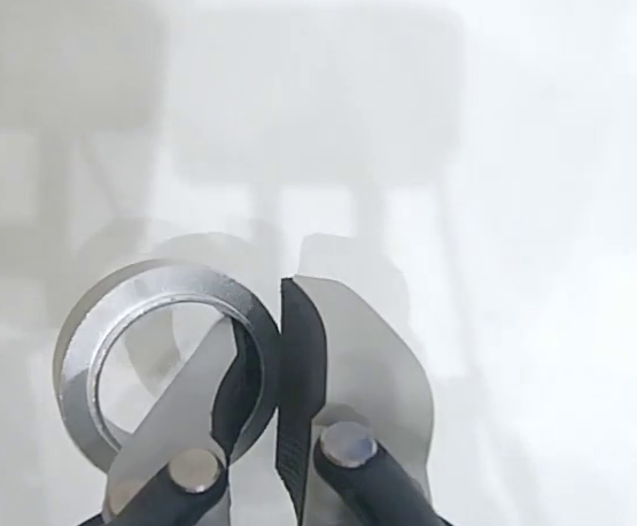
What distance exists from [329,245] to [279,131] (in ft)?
0.104

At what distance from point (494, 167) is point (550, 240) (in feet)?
0.076

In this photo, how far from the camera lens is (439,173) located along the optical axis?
14.2 centimetres

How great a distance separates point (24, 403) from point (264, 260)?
8.4 centimetres

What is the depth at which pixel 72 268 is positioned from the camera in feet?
0.499

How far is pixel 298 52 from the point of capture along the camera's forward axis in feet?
0.461

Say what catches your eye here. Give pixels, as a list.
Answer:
- metal ring (164, 285)

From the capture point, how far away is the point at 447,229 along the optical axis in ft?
0.471

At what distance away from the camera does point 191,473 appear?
7.5 cm

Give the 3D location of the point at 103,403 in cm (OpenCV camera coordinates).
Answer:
(-6.1, 4.1, 15.4)

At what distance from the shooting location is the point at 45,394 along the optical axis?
0.158m

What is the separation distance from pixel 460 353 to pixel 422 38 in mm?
80

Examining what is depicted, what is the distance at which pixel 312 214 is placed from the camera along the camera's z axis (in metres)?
0.145

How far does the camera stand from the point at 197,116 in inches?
5.69

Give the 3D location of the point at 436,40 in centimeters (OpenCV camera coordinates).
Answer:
(2.9, -5.3, 13.8)
